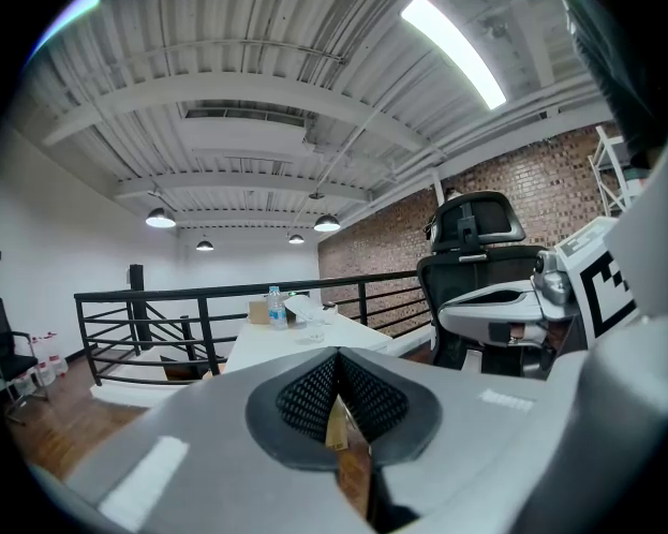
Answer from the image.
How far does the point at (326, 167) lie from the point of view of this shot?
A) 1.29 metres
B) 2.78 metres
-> B)
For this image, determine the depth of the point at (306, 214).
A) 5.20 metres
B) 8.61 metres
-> A)
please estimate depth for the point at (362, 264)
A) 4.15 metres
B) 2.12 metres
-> A)
